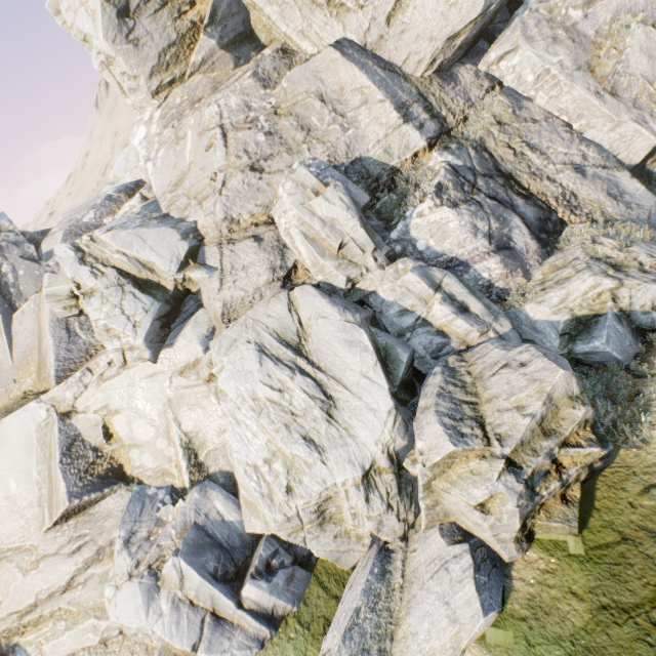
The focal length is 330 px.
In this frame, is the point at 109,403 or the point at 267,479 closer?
the point at 267,479

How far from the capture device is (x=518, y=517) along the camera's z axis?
5273 mm

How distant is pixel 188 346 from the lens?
10430mm

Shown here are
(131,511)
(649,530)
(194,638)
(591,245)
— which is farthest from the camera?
(131,511)

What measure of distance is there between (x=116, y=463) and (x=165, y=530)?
2849 mm

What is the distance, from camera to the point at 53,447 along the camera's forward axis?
1029cm

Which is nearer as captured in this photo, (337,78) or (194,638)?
(194,638)

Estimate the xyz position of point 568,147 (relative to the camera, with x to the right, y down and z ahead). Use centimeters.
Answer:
(787, -592, 1073)

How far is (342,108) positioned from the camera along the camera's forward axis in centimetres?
1117

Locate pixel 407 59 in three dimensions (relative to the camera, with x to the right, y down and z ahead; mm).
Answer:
(2789, -9410, 11516)

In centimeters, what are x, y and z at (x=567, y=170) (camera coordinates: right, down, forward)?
(767, -504, 1051)

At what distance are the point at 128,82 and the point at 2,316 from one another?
11184mm

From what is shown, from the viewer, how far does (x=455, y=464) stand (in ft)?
19.1

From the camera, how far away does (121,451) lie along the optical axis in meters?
9.95

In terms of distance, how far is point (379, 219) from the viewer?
406 inches

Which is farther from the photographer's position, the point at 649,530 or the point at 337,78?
the point at 337,78

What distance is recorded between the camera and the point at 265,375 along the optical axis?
27.4ft

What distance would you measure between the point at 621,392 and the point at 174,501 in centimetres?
1112

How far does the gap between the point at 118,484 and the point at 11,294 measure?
948cm

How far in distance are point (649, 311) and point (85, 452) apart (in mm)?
15454

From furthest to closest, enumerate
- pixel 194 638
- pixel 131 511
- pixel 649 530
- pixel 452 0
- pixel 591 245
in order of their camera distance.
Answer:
pixel 452 0
pixel 131 511
pixel 591 245
pixel 194 638
pixel 649 530

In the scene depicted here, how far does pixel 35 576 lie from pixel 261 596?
721 cm

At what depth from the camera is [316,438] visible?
24.2ft
